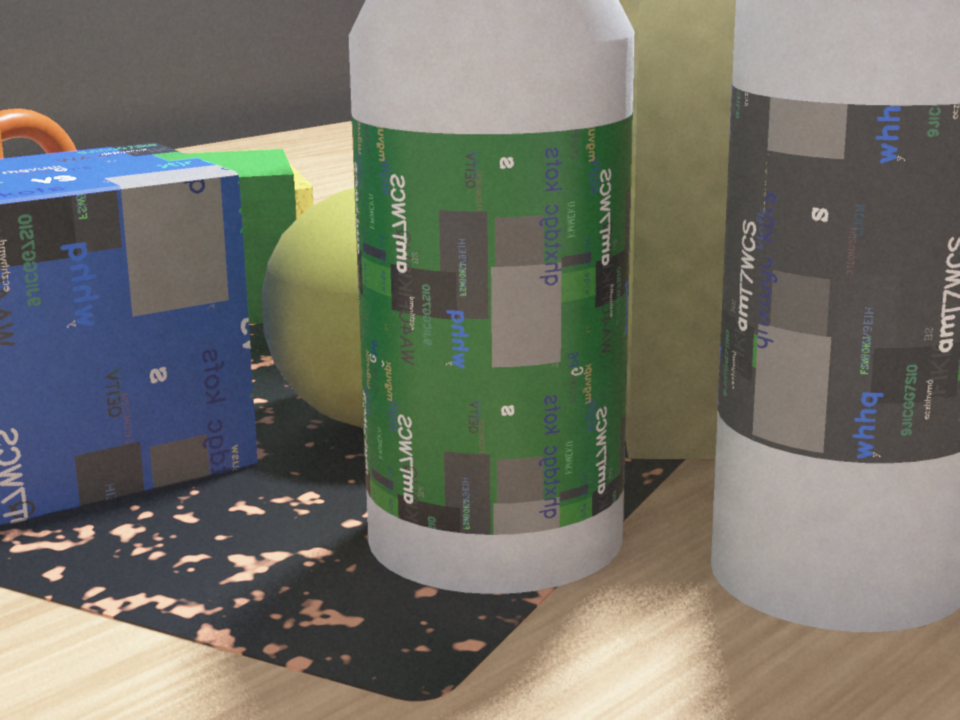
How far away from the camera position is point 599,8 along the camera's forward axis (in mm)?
302

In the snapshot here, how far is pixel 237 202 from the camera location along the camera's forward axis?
380 mm

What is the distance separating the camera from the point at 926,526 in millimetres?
306

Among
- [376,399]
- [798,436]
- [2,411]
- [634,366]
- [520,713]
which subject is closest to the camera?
[520,713]

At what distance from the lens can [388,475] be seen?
1.092 feet

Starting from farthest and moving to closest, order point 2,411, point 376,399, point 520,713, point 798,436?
point 2,411 > point 376,399 > point 798,436 > point 520,713

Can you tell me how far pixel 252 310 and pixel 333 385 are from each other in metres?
0.14

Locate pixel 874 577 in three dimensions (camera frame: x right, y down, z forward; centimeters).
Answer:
(8.5, 4.7, 30.8)

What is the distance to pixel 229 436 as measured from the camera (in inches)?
15.62

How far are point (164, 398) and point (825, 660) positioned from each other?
186 millimetres

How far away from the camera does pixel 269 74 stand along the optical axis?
1.04 m

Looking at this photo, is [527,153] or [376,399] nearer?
[527,153]

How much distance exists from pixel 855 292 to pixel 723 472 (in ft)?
0.19

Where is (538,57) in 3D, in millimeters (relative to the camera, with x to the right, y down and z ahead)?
(12, -62, 292)

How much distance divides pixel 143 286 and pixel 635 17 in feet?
0.49

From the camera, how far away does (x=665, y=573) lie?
0.34 meters

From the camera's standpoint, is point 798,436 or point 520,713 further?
point 798,436

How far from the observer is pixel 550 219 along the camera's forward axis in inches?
11.96

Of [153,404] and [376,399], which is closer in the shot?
[376,399]

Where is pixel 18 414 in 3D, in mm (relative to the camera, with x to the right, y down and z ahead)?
(-117, 14, 361)

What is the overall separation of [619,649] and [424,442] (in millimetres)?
63

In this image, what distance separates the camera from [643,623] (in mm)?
317

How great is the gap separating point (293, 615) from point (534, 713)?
66 mm
